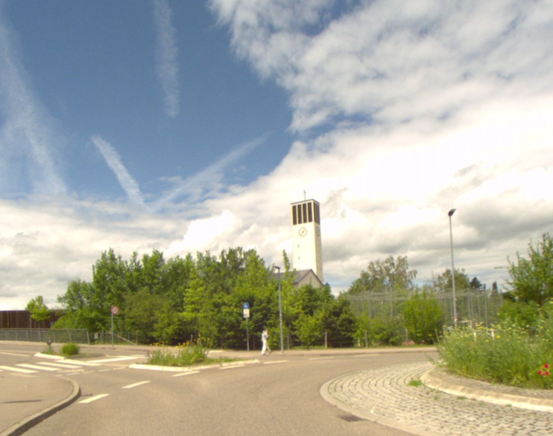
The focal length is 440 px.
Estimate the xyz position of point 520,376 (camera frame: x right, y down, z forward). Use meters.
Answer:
(4.61, 3.00, 8.10)

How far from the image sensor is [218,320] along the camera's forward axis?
30.1 metres

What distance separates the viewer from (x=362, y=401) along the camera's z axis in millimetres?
8904

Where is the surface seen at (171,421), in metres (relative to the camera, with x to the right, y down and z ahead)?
(-1.98, 3.71, 7.39)

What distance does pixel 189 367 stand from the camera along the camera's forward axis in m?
17.0

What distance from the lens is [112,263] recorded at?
4149 cm

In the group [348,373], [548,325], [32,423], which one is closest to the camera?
[32,423]

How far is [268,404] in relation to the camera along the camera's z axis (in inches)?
348

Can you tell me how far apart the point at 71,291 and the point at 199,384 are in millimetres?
31467

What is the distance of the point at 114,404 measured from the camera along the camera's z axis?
9.50m

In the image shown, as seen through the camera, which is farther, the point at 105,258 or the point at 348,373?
the point at 105,258

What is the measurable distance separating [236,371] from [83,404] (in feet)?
22.4

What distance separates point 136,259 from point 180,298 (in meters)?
6.52

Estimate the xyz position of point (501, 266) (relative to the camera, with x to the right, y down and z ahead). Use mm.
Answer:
(14348, 3237, 29062)

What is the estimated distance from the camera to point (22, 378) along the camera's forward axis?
49.2ft

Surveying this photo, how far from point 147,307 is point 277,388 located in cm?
2315

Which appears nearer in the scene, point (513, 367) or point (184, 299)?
point (513, 367)

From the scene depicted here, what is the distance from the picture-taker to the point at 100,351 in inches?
1100

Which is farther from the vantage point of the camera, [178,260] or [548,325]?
[178,260]

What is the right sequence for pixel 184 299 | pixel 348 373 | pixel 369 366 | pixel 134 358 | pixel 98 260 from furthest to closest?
pixel 98 260 > pixel 184 299 > pixel 134 358 > pixel 369 366 > pixel 348 373

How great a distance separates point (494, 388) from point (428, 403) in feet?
4.47

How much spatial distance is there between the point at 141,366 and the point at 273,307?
1218 cm

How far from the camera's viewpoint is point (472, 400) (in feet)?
26.1
